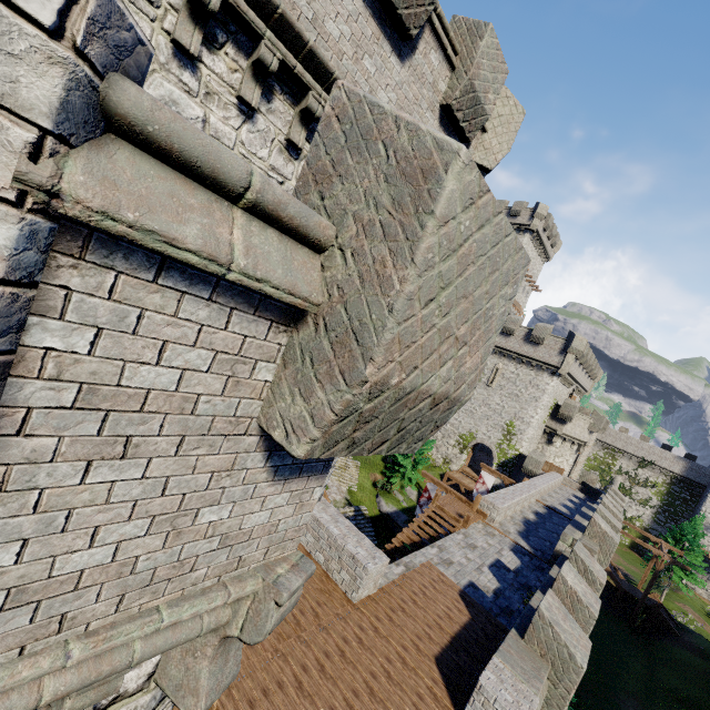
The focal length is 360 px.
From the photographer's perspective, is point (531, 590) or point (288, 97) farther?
point (531, 590)

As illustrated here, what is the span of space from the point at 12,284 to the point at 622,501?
40666 millimetres

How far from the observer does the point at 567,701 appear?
7895 mm

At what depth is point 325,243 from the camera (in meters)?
2.05

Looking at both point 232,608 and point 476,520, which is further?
point 476,520

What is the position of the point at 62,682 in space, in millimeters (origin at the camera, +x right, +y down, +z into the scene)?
(-1594, 1787, 1936)

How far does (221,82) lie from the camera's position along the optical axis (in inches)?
209

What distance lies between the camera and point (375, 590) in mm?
9750

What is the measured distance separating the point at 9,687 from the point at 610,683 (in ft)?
122

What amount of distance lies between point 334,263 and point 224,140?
16.3ft

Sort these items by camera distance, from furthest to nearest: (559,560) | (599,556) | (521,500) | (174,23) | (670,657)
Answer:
1. (670,657)
2. (521,500)
3. (599,556)
4. (559,560)
5. (174,23)

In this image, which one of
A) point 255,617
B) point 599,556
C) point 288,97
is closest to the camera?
point 255,617

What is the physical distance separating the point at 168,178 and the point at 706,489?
243 feet

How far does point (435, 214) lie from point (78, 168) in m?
1.40

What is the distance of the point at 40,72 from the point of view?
3.34ft

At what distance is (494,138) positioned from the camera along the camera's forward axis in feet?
31.7

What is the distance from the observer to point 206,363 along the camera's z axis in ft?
5.99

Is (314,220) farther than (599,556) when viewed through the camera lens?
No

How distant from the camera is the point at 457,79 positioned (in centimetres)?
792

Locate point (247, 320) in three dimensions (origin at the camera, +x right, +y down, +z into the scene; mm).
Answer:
(-577, -188, 1913)

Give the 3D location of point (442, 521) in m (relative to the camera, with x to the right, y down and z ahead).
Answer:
(3.96, 7.60, 16.16)

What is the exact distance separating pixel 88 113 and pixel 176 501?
1823 millimetres

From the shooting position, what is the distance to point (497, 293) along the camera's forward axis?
2.45m
